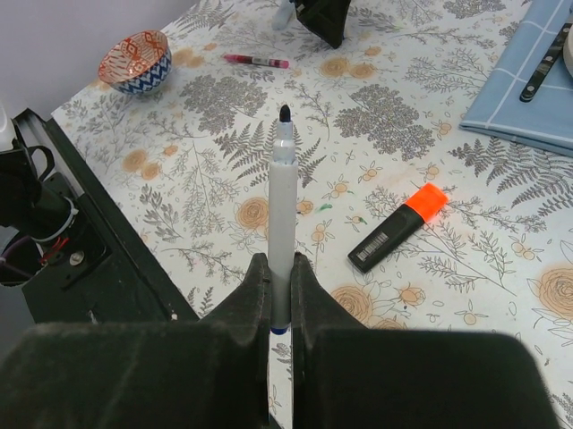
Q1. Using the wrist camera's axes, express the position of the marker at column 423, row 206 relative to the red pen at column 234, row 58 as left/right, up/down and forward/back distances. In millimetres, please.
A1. right by 206; down by 235; back by 216

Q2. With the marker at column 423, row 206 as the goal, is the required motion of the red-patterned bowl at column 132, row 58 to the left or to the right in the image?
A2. right

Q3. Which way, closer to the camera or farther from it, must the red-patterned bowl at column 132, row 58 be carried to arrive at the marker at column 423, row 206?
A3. closer

